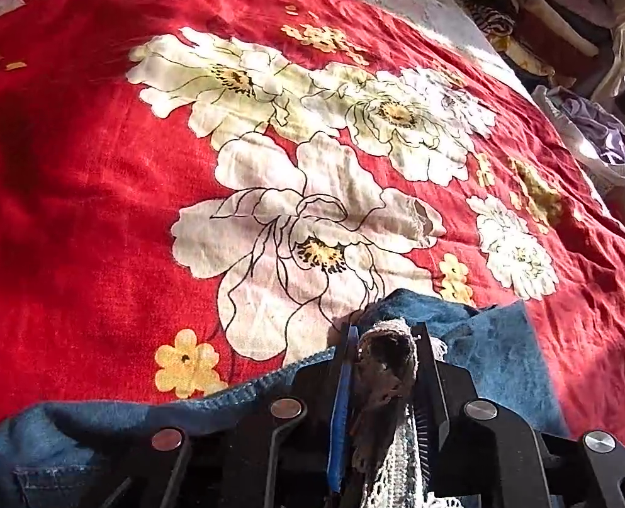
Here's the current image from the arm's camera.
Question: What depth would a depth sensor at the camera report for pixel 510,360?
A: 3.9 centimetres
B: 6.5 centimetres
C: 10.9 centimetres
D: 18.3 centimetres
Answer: D

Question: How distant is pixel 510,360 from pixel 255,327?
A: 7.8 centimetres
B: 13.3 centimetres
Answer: B

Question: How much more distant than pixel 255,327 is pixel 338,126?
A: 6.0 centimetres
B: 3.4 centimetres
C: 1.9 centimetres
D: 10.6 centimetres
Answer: D

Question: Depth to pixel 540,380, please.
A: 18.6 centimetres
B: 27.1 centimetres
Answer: A

